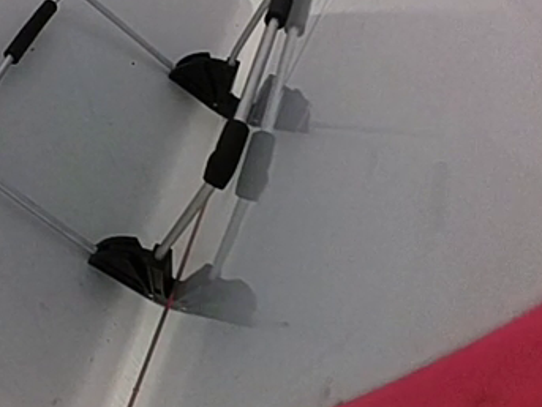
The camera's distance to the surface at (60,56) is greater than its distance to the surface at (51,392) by 8 centimetres.
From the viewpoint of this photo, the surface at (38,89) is 30 centimetres away.
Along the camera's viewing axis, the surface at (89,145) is 31 centimetres out.
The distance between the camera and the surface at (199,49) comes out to 40 centimetres.
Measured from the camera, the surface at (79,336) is 26 centimetres away.
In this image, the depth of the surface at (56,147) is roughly 29 centimetres.
